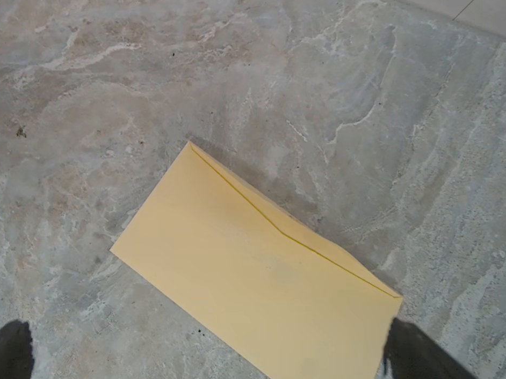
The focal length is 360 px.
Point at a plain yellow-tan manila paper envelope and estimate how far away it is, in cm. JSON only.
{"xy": [259, 281], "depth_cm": 29.4}
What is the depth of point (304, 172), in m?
0.335
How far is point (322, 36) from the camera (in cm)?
39.5
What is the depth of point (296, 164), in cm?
33.6
